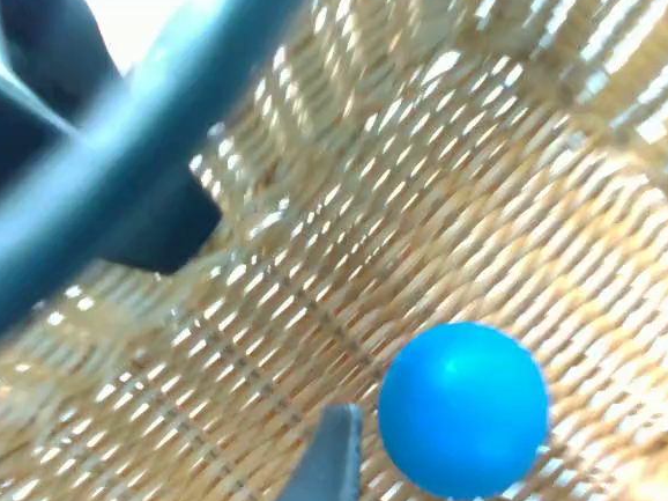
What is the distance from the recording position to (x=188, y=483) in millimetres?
222

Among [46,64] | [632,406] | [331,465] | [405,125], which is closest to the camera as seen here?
[331,465]

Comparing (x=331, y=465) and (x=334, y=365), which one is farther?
(x=334, y=365)

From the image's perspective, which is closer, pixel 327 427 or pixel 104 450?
pixel 327 427

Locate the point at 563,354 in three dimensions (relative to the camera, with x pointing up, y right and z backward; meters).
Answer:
(-0.033, 0.072, -0.221)

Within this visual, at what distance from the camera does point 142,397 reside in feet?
0.752

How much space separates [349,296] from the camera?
23.4cm

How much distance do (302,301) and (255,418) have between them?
0.041 metres

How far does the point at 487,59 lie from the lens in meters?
0.250

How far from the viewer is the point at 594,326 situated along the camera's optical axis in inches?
8.77

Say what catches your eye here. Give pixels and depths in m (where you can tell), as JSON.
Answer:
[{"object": "weave", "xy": [438, 199], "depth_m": 0.239}, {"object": "ball", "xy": [464, 409]}]

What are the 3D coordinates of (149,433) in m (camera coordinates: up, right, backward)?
(-0.059, -0.059, -0.226)

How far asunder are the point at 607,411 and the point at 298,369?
0.097 m

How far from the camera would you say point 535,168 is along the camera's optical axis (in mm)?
239

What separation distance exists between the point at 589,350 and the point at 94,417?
159 mm

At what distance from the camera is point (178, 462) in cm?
22.4

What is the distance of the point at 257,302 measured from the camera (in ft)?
0.769

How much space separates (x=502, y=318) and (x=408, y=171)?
0.059m
